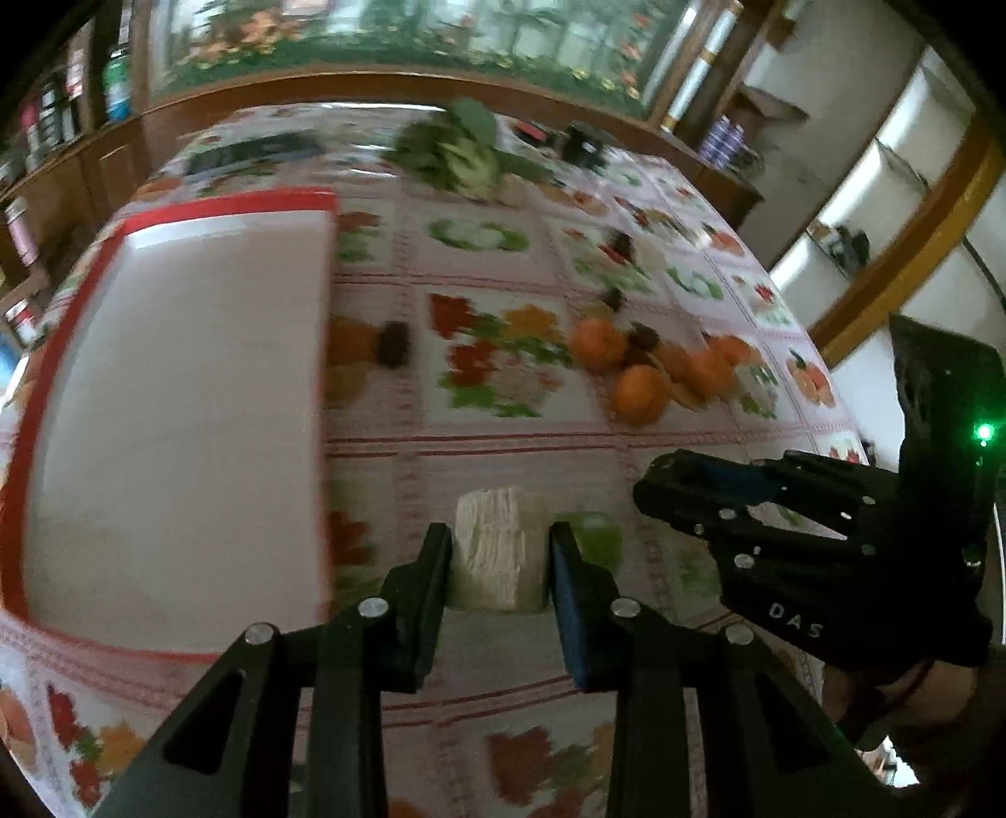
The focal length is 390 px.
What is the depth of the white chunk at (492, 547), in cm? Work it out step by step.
Actual span ~ 2.6 cm
Endpoints: (454, 545), (547, 551)
Span in the image = sqrt((547 - 454)**2 + (551 - 545)**2) = 93 px
Depth = focal length * actual span / span in the image = 390 * 2.6 / 93 = 10.9 cm
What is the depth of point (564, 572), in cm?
9.2
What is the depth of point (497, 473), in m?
0.189
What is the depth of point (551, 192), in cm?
36.3
